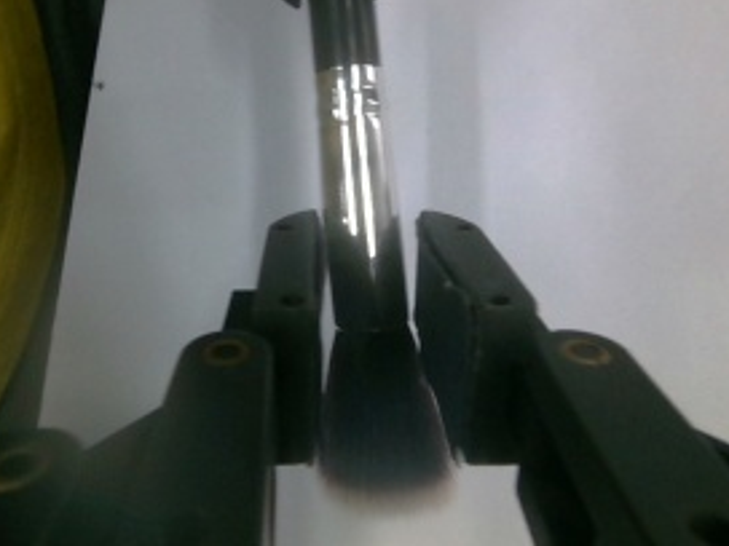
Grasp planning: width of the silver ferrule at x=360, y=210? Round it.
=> The silver ferrule at x=360, y=210 is roughly 1 centimeter across.
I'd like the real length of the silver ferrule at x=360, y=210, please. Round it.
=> The maximum extent of the silver ferrule at x=360, y=210 is roughly 4 centimeters.
